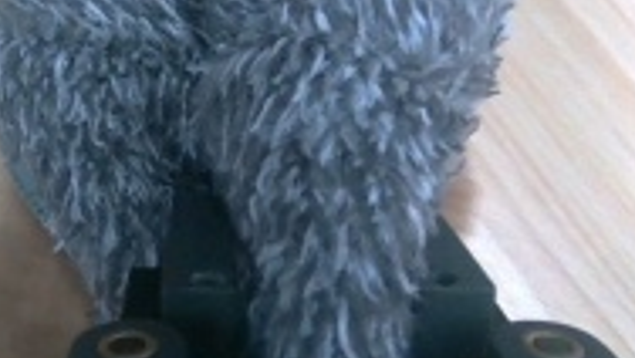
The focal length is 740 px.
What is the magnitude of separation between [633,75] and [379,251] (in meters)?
0.139

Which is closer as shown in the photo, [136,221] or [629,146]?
[136,221]

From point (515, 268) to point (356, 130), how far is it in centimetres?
10.8

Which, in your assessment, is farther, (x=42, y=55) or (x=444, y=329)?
(x=42, y=55)

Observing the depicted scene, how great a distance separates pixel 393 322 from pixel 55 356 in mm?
108

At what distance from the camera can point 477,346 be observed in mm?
78

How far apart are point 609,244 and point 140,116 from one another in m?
0.128

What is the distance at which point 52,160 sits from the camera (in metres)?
0.100

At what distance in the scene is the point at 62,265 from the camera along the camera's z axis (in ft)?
0.535

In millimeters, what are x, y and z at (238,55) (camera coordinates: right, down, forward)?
(-10, -15, 88)

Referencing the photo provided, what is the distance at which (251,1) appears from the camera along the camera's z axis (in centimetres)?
9.1

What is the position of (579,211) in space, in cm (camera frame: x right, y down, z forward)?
(6.2, 0.8, 18.4)

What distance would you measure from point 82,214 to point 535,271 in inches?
4.65

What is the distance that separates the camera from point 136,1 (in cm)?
10.2

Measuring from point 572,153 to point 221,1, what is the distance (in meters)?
0.120

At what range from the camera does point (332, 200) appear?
0.080m

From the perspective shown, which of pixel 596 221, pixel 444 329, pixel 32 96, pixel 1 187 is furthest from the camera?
pixel 596 221

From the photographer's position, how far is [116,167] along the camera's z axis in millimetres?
98

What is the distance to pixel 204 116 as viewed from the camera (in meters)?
0.090

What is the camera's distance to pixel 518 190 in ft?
0.600

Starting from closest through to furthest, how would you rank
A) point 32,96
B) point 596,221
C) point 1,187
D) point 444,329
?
point 444,329 → point 32,96 → point 1,187 → point 596,221

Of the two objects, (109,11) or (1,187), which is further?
(1,187)

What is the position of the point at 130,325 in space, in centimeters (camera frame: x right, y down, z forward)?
(-1.9, 1.5, 7.4)
